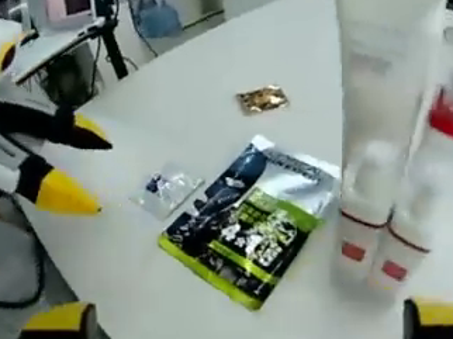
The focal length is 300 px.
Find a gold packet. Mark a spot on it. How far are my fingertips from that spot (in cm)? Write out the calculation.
Where the fingertips would meet: pixel (274, 296), depth ~ 12.8 cm
Gold packet: pixel (266, 99), depth ~ 39.9 cm
Forward = object depth - fingertip depth = 39.9 - 12.8 = 27.1 cm
Right of the fingertips ~ 1.2 cm
Down from the fingertips ~ -16.1 cm
Total distance = sqrt(forward**2 + right**2 + down**2) = sqrt(27.1**2 + 1.2**2 + (-16.1)**2) = 31.5 cm
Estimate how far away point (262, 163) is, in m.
0.300
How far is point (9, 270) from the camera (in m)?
0.241
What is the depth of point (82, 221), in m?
0.287
